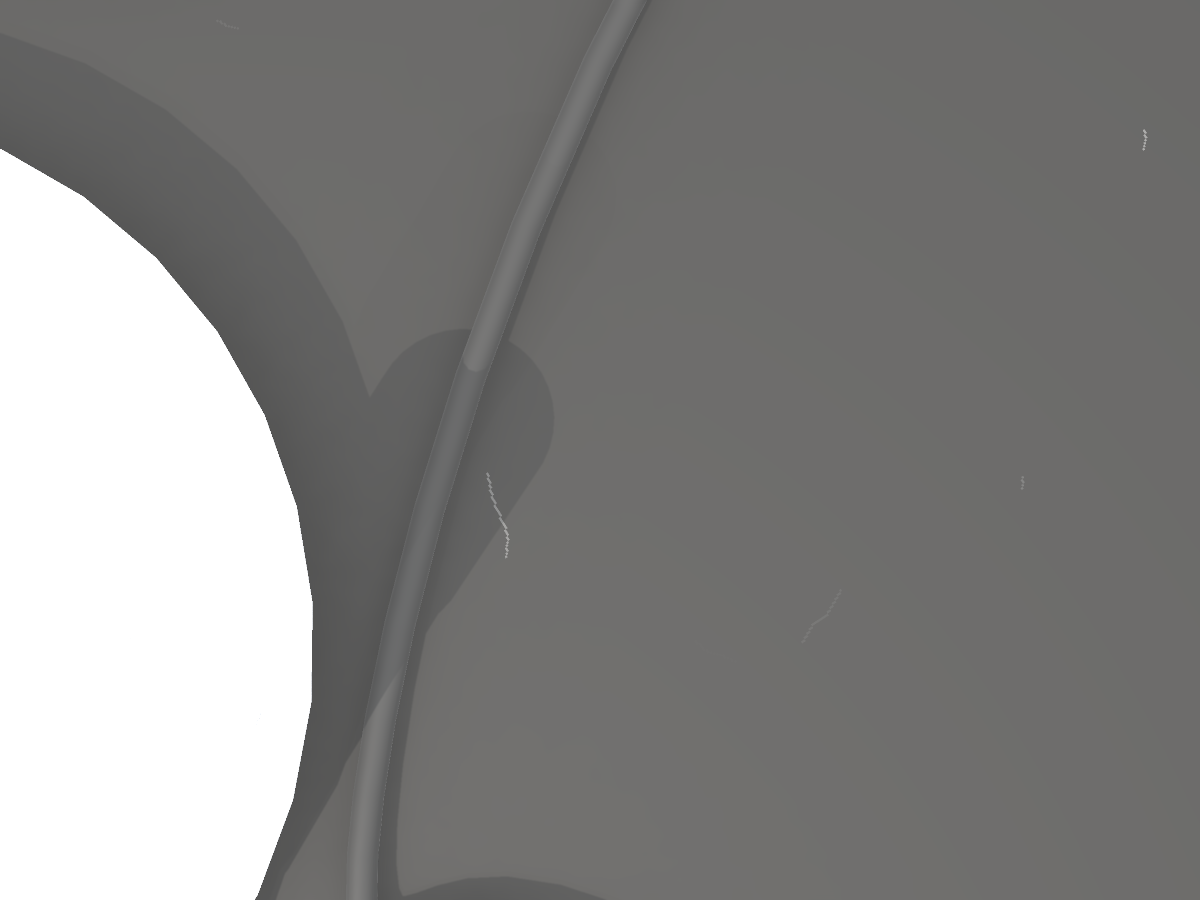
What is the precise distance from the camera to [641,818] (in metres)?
0.433

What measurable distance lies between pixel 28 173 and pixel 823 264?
0.538 ft

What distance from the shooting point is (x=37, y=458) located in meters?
0.434

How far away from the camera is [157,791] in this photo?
422 mm

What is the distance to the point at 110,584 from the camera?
0.430 metres

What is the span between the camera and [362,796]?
42.7 centimetres

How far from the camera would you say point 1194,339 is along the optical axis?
441 mm

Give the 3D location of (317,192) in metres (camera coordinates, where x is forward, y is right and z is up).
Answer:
(0.444, -0.059, 0.054)

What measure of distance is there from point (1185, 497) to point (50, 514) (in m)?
0.234

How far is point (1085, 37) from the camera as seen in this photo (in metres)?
0.447

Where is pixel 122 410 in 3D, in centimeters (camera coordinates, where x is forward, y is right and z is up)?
(42.8, -9.7, 0.8)

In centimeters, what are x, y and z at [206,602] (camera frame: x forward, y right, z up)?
(42.4, -7.9, -3.1)

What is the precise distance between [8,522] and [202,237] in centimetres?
7.1

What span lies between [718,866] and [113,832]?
4.81 inches

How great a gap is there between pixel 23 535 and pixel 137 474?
1.11 inches

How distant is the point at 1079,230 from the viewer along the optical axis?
17.44 inches

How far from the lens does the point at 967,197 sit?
44.4 cm
